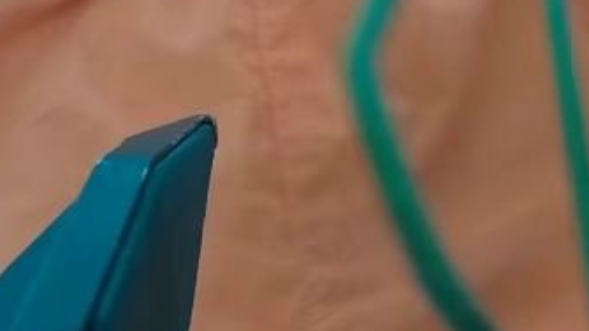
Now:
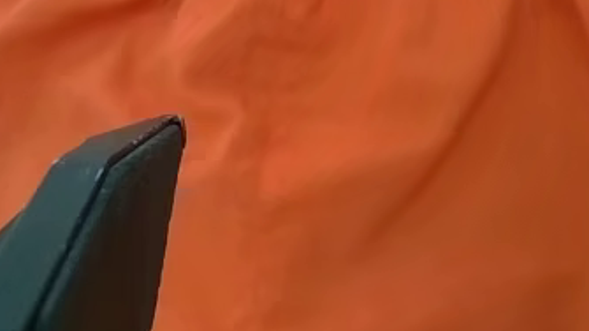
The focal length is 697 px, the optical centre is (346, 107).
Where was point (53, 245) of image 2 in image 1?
on the gripper
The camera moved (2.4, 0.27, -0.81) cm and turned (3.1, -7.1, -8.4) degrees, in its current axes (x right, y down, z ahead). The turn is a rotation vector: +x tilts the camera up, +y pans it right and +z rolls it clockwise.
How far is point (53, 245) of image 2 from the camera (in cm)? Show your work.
In image 1: it moves with the camera, so can't triangulate
Depth by eye ≈ 6.7 cm
